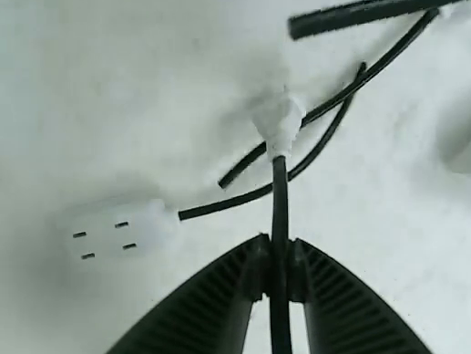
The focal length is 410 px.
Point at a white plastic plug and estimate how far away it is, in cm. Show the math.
Position in the image: (118, 228)
Opposite edges: (64, 240), (177, 215)
Apparent span = √((177 - 64)² + (240 - 215)²) = 116 px
Physical span ≈ 5.9 cm
Distance = focal length × physical span / apparent span = 410 × 5.9 / 116 = 20.9 cm
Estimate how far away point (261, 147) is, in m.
0.215
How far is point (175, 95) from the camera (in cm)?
21.2
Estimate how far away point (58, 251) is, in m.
0.231
